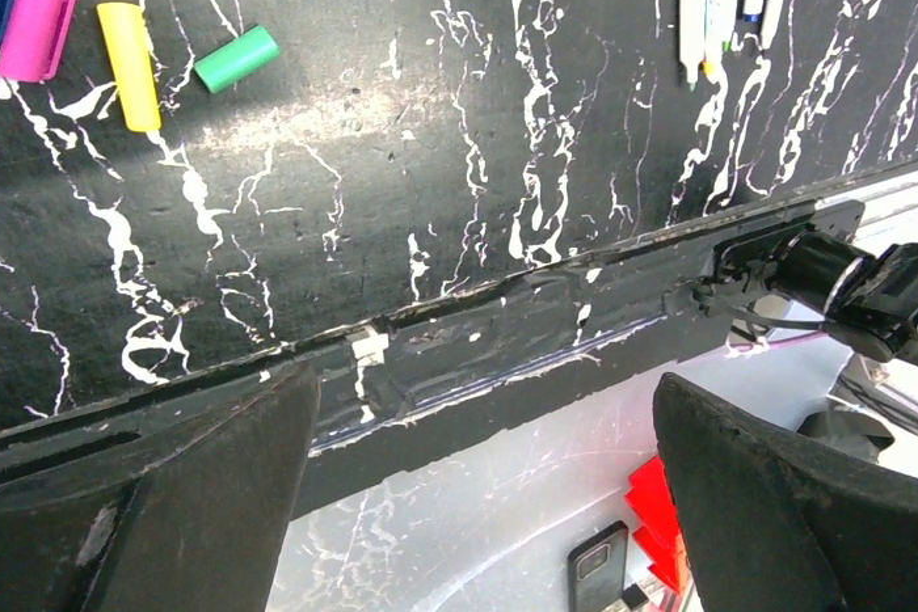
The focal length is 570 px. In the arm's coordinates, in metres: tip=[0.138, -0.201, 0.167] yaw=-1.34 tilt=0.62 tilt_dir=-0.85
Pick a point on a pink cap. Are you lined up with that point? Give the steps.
Pink cap: at (42, 12)
Spot straight below the gripper: (308, 182)
Offset right in the picture ≈ -0.073 m
Offset up in the picture ≈ 0.077 m
Picture right, in the arm's axes = (cos(yaw), sin(yaw)) = (cos(-1.34), sin(-1.34)) = (0.229, -0.973)
Picture up, in the arm's axes = (-sin(yaw), cos(yaw)) = (0.973, 0.229)
Move = offset right × picture right + offset up × picture up = -0.073 × (0.229, -0.973) + 0.077 × (0.973, 0.229) = (0.058, 0.089) m
Goal = tip + move = (0.138, -0.201) + (0.058, 0.089) = (0.196, -0.112) m
Distance to move = √(0.058² + 0.089²) = 0.106 m
Lined up (within 0.02 m)? 0.106 ≥ 0.02, so no
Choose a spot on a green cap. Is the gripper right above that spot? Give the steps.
Green cap: at (251, 51)
Spot straight below the gripper: (308, 182)
Offset right in the picture ≈ -0.013 m
Offset up in the picture ≈ 0.059 m
Picture right, in the arm's axes = (cos(yaw), sin(yaw)) = (cos(-1.34), sin(-1.34)) = (0.229, -0.973)
Picture up, in the arm's axes = (-sin(yaw), cos(yaw)) = (0.973, 0.229)
Move = offset right × picture right + offset up × picture up = -0.013 × (0.229, -0.973) + 0.059 × (0.973, 0.229) = (0.054, 0.026) m
Goal = tip + move = (0.138, -0.201) + (0.054, 0.026) = (0.192, -0.175) m
Distance to move = √(0.054² + 0.026²) = 0.060 m
Lined up (within 0.02 m)? 0.060 ≥ 0.02, so no
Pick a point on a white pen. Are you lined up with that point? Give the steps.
White pen: at (690, 12)
Spot straight below the gripper: (308, 182)
Offset right in the picture ≈ 0.226 m
Offset up in the picture ≈ 0.056 m
Picture right, in the arm's axes = (cos(yaw), sin(yaw)) = (cos(-1.34), sin(-1.34)) = (0.229, -0.973)
Picture up, in the arm's axes = (-sin(yaw), cos(yaw)) = (0.973, 0.229)
Move = offset right × picture right + offset up × picture up = 0.226 × (0.229, -0.973) + 0.056 × (0.973, 0.229) = (0.106, -0.207) m
Goal = tip + move = (0.138, -0.201) + (0.106, -0.207) = (0.244, -0.408) m
Distance to move = √(0.106² + (-0.207)²) = 0.233 m
Lined up (within 0.02 m)? 0.233 ≥ 0.02, so no
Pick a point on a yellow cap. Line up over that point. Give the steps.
Yellow cap: at (118, 15)
Spot straight below the gripper: (308, 182)
Offset right in the picture ≈ -0.052 m
Offset up in the picture ≈ 0.075 m
Picture right, in the arm's axes = (cos(yaw), sin(yaw)) = (cos(-1.34), sin(-1.34)) = (0.229, -0.973)
Picture up, in the arm's axes = (-sin(yaw), cos(yaw)) = (0.973, 0.229)
Move = offset right × picture right + offset up × picture up = -0.052 × (0.229, -0.973) + 0.075 × (0.973, 0.229) = (0.061, 0.068) m
Goal = tip + move = (0.138, -0.201) + (0.061, 0.068) = (0.199, -0.133) m
Distance to move = √(0.061² + 0.068²) = 0.091 m
Already lined up (within 0.02 m)? 0.091 ≥ 0.02, so no
